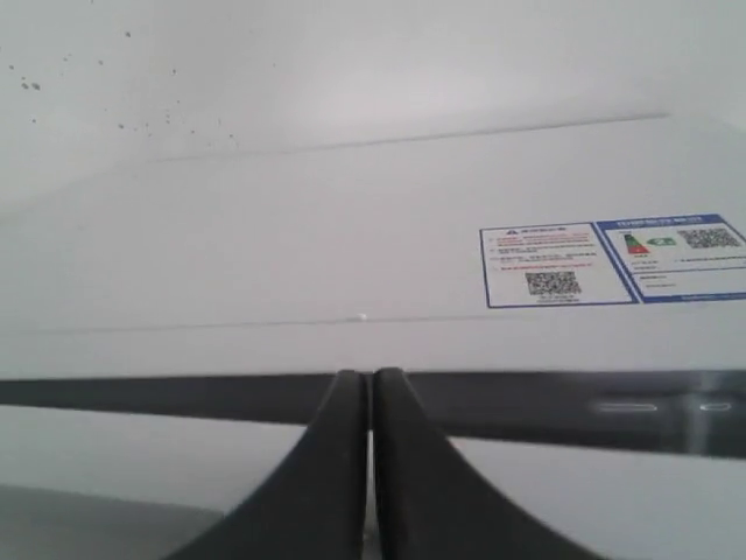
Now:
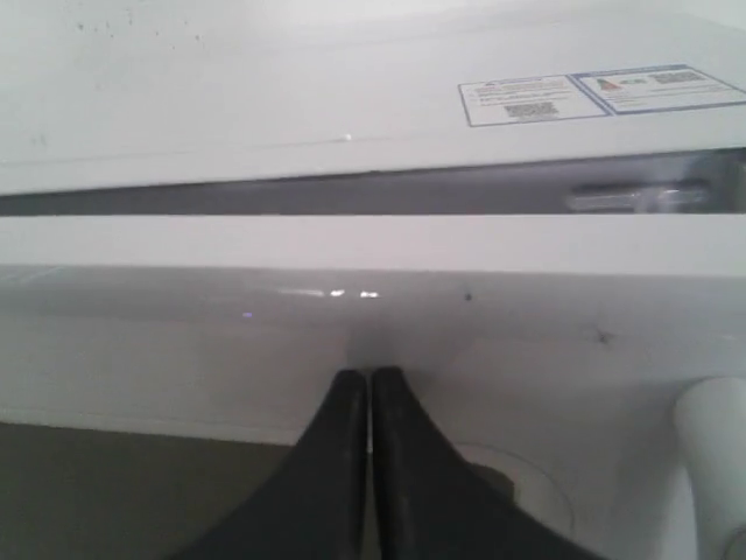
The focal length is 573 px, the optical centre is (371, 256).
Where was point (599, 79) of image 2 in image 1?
[626, 235]
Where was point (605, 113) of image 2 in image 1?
[630, 299]
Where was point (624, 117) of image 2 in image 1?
[650, 307]
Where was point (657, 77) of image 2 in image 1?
[688, 236]
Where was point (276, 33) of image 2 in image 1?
[307, 131]
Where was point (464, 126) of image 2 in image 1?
[482, 306]
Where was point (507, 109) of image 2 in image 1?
[528, 279]
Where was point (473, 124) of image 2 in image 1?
[492, 304]
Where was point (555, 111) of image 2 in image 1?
[577, 289]
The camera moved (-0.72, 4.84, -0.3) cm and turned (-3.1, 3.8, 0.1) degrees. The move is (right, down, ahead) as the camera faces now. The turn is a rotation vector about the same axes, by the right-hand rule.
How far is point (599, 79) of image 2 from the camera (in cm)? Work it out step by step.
In image 1: (626, 235)
Lens distortion: small
Corrected for the turn = (626, 235) rotated by (3.1, -3.8, -0.1) degrees = (582, 204)
Disparity in y = 204 - 79 = 125 px
Pixels from centre = 204 - 256 = -52 px
Depth = (focal length · move down - pixels from centre · move ahead) / disparity = (573 · 4.84 - (-52) · (-0.3)) / 125 = (2773.32 - 15.6) / 125 = 2757.72 / 125 = 22.1 cm
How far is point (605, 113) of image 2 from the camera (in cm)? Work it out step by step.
In image 1: (630, 299)
Lens distortion: small
Corrected for the turn = (630, 299) rotated by (3.1, -3.8, -0.1) degrees = (585, 267)
Disparity in y = 267 - 113 = 154 px
Pixels from centre = 267 - 256 = 11 px
Depth = (focal length · move down - pixels from centre · move ahead) / disparity = (573 · 4.84 - 11 · (-0.3)) / 154 = (2773.32 - (-3.3)) / 154 = 2776.62 / 154 = 18.0 cm
